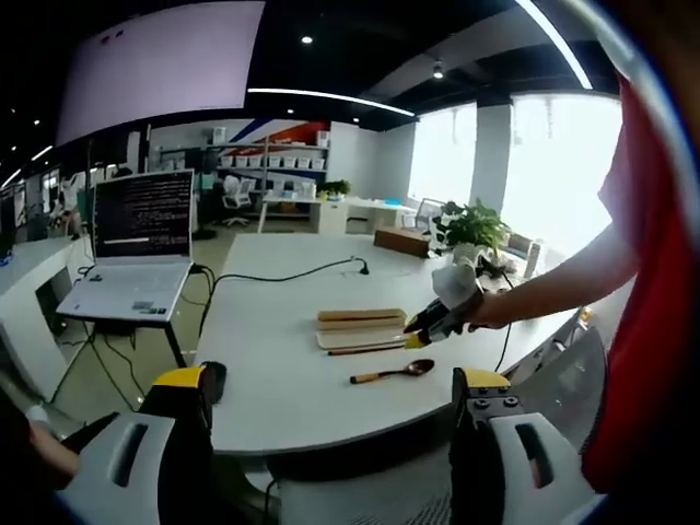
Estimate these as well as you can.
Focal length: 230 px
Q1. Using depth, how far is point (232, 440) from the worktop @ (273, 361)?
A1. Around 7.7 inches.

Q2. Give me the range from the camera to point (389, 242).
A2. Around 48.7 inches.

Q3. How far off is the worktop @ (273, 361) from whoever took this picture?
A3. Around 16.7 inches.

